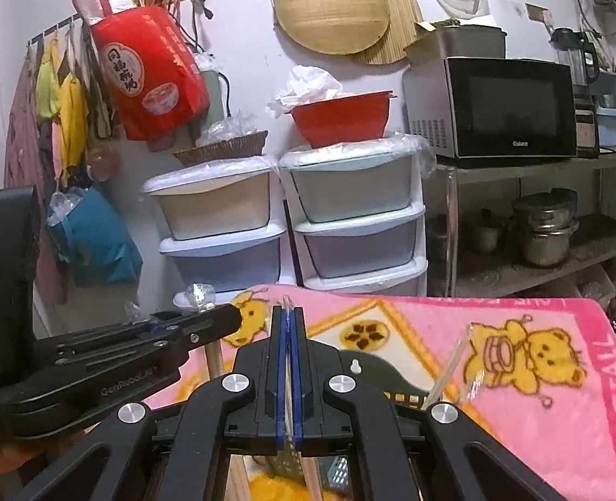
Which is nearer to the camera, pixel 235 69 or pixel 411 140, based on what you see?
pixel 411 140

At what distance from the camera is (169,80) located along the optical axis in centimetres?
75.8

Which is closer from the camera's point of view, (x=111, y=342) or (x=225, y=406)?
(x=225, y=406)

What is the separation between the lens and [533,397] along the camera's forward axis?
344 mm

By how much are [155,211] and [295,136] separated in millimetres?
506

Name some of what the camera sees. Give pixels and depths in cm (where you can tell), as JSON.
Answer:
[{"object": "microwave", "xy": [498, 107], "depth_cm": 67.6}, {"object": "red bag", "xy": [150, 70], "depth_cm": 71.2}, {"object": "pink blanket", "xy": [558, 420]}]

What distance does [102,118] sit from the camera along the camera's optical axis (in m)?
0.936

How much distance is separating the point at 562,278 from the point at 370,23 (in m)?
1.154

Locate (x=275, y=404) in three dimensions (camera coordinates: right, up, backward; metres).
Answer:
(-0.008, -0.040, -0.078)

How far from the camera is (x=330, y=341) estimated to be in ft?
1.878

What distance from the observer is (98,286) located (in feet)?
3.614

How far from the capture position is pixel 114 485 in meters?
0.043

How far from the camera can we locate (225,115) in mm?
998

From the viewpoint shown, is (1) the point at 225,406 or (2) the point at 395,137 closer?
(1) the point at 225,406

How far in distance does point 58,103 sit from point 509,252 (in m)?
1.673

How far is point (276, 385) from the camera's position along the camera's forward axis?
0.085 m

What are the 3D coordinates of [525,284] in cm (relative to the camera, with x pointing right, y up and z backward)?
(67.1, -11.0, -85.2)

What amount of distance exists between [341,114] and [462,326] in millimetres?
536
